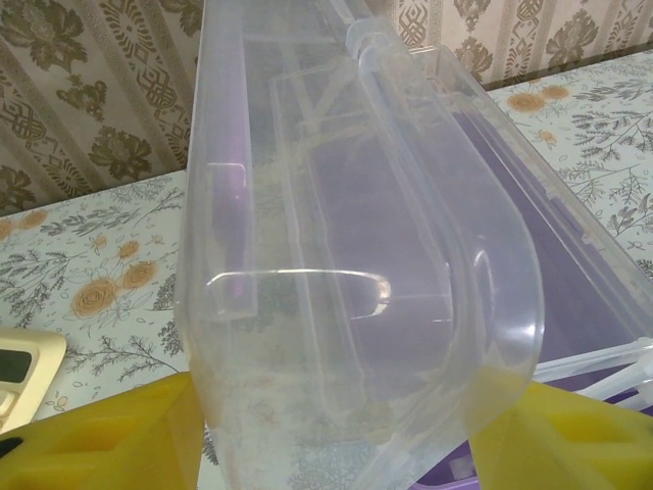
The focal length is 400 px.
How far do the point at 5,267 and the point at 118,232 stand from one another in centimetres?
11.4

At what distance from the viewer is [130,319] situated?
333 millimetres

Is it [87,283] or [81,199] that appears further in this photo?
[81,199]

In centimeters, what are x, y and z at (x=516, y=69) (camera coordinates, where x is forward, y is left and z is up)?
(50.4, -23.9, 22.4)

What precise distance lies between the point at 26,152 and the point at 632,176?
0.617 m

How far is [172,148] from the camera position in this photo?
0.467 metres

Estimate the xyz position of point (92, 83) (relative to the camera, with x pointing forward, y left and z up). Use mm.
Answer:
(395, 239, 163)

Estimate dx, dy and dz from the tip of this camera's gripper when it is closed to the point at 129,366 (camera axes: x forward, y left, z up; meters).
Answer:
(0.211, 0.157, -0.059)

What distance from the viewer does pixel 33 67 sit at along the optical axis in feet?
1.224

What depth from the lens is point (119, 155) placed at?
45.7 centimetres

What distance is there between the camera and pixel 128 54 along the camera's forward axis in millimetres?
384

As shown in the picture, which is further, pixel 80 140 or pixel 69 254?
pixel 80 140

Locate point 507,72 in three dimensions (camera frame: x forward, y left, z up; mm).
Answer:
(503, -226, 220)

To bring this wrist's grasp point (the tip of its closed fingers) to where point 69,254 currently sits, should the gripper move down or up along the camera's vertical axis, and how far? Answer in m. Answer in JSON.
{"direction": "up", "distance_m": 0.025}

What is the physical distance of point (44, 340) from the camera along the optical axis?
0.302m

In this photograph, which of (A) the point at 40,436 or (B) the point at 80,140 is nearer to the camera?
(A) the point at 40,436

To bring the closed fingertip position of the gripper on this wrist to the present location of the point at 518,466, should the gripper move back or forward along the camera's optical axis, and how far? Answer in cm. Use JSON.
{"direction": "back", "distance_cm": 2.7}

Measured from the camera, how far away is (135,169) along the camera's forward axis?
1.559 feet

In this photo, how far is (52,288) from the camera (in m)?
0.366

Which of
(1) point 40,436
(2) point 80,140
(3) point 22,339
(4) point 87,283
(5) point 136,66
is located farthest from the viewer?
(2) point 80,140

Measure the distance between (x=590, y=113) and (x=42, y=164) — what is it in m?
0.612

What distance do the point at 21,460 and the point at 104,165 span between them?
47.4 centimetres

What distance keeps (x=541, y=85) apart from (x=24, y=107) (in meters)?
0.572

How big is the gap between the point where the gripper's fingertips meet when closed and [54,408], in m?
0.297

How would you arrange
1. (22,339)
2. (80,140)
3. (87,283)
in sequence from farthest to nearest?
(80,140) > (87,283) > (22,339)

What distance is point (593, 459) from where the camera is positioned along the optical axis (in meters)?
0.057
